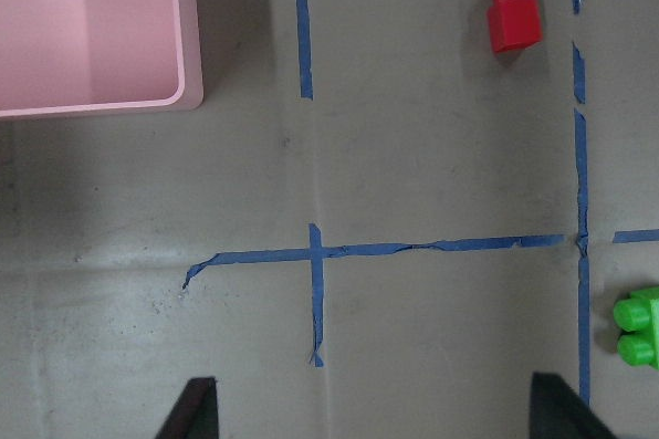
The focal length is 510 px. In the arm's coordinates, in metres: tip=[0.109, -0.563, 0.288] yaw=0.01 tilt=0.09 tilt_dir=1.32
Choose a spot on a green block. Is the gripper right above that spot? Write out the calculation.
Green block: at (651, 317)
Where the gripper would land: (340, 266)
Error right in the picture: about 0.263 m
Error up in the picture: about -0.046 m
Picture right, in the arm's axes = (cos(yaw), sin(yaw)) = (cos(0.01), sin(0.01)) = (1.000, 0.010)
Picture up, in the arm's axes = (-sin(yaw), cos(yaw)) = (-0.010, 1.000)
Move = error right * picture right + error up * picture up = 0.263 * (1.000, 0.010) + (-0.046) * (-0.010, 1.000) = (0.263, -0.043) m
Goal = tip + move = (0.109, -0.563) + (0.263, -0.043) = (0.372, -0.606) m
Length of the move = sqrt(0.263^2 + (-0.043)^2) = 0.266 m
Lined up (within 0.02 m)? 0.266 >= 0.02, so no
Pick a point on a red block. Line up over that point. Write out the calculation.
Red block: at (513, 13)
Where the gripper would land: (340, 266)
Error right in the picture: about 0.141 m
Error up in the picture: about 0.207 m
Picture right, in the arm's axes = (cos(yaw), sin(yaw)) = (cos(0.01), sin(0.01)) = (1.000, 0.010)
Picture up, in the arm's axes = (-sin(yaw), cos(yaw)) = (-0.010, 1.000)
Move = error right * picture right + error up * picture up = 0.141 * (1.000, 0.010) + 0.207 * (-0.010, 1.000) = (0.139, 0.208) m
Goal = tip + move = (0.109, -0.563) + (0.139, 0.208) = (0.248, -0.355) m
Length of the move = sqrt(0.139^2 + 0.208^2) = 0.250 m
Lined up to begin with (within 0.02 m)? 0.250 >= 0.02, so no
